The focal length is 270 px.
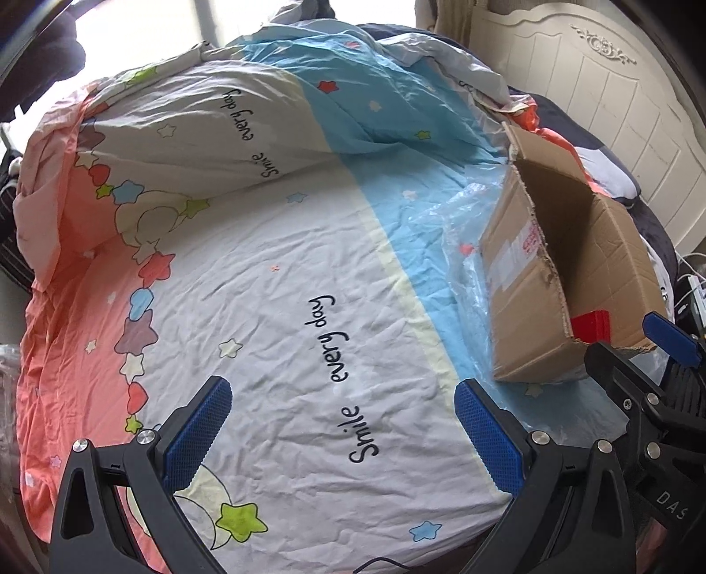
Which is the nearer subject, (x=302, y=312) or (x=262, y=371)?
(x=262, y=371)

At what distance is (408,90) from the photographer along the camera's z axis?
16.12 inches

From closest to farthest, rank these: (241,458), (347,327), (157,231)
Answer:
1. (241,458)
2. (347,327)
3. (157,231)

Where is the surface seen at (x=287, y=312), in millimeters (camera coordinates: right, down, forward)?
(-72, 13, 349)

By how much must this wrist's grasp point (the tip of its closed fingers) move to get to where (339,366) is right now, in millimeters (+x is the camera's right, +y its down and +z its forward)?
(-5, 40, 184)

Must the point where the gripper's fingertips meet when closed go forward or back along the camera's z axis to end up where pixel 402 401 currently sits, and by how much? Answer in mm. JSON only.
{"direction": "forward", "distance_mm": 160}

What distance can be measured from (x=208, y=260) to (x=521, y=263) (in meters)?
0.436

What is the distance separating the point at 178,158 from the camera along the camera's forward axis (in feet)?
1.198

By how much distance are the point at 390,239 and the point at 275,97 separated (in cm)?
32.1

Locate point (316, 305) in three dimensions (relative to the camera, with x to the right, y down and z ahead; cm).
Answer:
(-3.4, 0.4, 35.2)

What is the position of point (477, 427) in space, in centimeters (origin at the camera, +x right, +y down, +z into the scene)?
(5.2, 4.8, 8.9)

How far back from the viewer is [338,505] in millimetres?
238

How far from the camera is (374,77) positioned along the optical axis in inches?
14.87

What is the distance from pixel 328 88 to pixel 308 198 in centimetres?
21.5

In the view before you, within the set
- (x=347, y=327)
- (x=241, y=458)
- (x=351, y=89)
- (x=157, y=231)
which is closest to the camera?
(x=241, y=458)

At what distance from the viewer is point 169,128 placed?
1.077ft

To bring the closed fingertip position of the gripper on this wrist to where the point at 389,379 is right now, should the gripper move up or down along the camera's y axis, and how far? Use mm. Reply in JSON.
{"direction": "down", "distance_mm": 53}

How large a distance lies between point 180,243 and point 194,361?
0.232 meters

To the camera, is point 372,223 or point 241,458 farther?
point 372,223

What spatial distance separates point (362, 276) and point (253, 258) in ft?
0.546

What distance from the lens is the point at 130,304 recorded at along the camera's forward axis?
36.4 centimetres

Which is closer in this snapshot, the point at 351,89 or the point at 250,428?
the point at 250,428

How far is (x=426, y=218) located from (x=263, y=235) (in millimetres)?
266

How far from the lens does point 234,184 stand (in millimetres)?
446

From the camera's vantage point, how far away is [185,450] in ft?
0.225

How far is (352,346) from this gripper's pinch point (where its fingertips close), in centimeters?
19.5

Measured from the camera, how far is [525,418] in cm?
26.4
